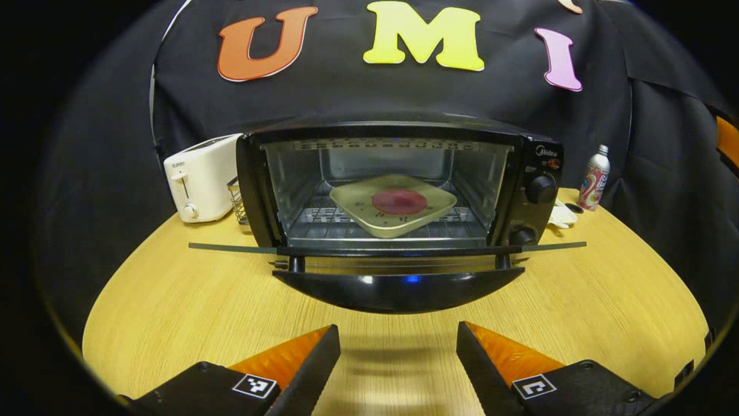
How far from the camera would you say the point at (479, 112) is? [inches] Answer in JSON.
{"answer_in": 22}
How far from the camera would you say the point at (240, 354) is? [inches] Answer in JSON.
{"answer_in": 7}
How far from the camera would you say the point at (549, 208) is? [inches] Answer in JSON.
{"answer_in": 8}
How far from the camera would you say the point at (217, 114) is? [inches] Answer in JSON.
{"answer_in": 22}
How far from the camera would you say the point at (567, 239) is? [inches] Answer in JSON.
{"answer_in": 12}
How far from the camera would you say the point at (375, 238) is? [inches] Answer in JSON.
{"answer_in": 11}
